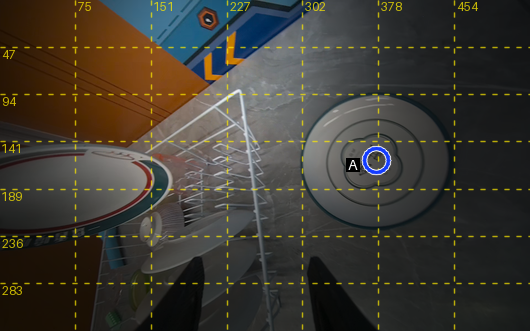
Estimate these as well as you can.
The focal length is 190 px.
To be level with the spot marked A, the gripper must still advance 7 in.
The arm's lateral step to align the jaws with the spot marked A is 7 in right.
